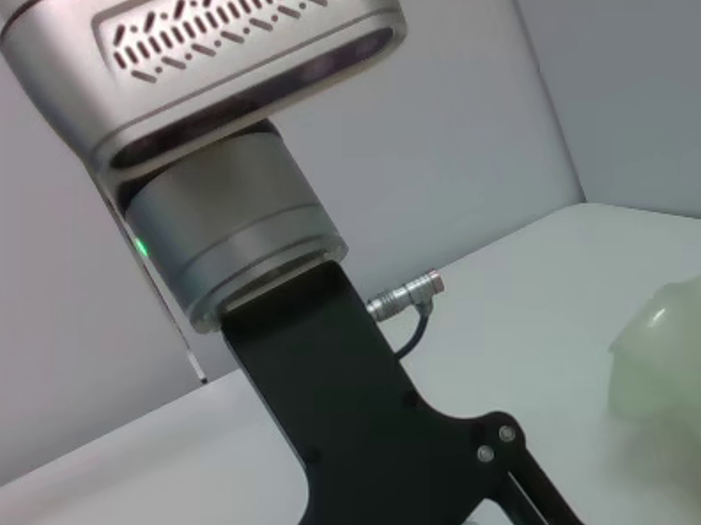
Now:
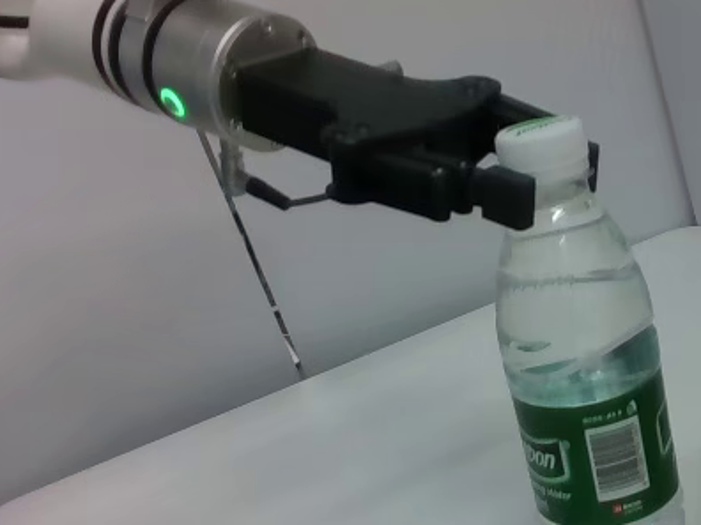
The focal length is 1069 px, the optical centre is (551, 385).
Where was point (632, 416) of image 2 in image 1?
moved
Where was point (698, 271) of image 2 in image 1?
[586, 245]
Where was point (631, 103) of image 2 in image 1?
[507, 85]
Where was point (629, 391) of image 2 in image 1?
moved
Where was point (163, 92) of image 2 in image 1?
moved
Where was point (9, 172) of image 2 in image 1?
out of view
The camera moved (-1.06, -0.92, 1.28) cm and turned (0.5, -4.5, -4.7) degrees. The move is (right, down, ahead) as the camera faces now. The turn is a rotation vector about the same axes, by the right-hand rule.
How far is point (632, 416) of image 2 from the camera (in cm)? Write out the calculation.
Match in image 1: it moved, so can't triangulate
Depth by eye ≈ 41.1 cm
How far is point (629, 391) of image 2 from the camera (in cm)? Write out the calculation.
Match in image 1: it moved, so can't triangulate
Depth by eye ≈ 40.6 cm
